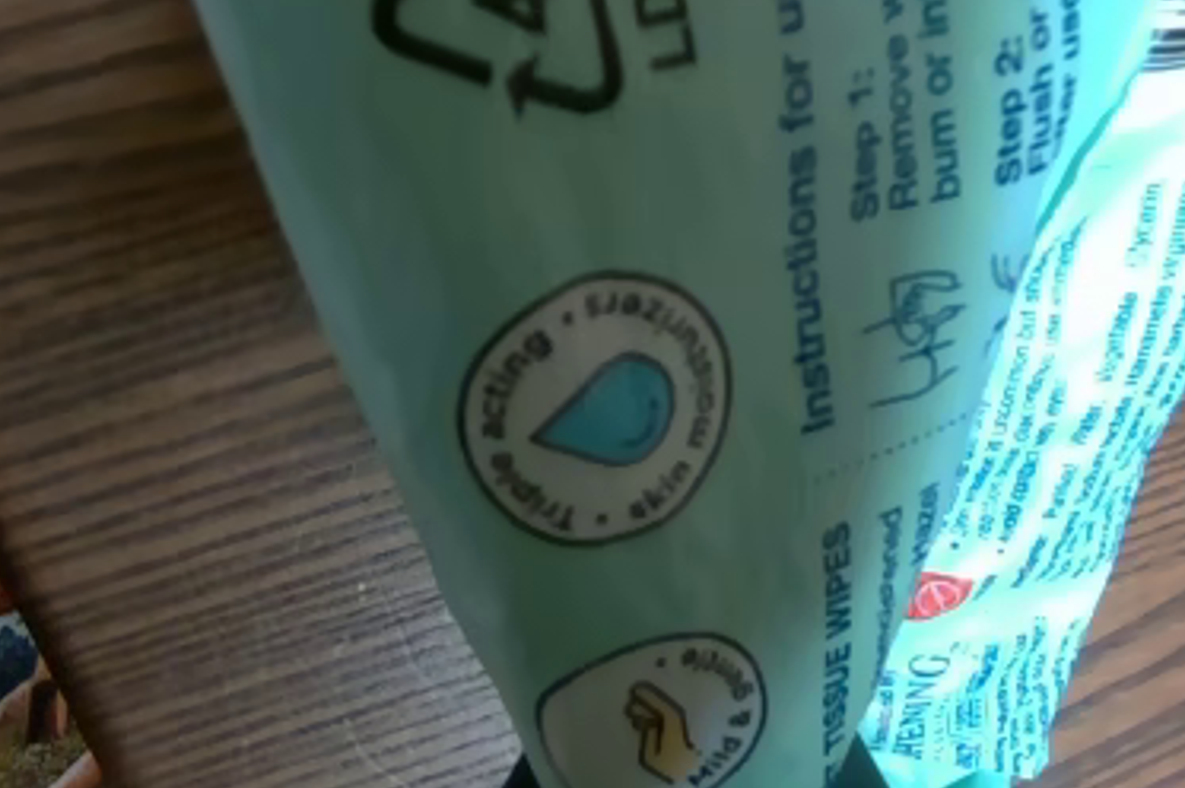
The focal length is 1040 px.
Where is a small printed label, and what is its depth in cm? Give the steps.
Location: (656, 719)
Endpoints: (559, 776), (760, 675)
Apparent span = √((760 - 559)² + (776 - 675)²) = 225 px
Physical span ≈ 1.4 cm
Depth = focal length × physical span / apparent span = 1040 × 1.4 / 225 = 6.5 cm
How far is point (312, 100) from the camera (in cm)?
5.1
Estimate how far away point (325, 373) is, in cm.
12.8
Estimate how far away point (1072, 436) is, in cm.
11.2
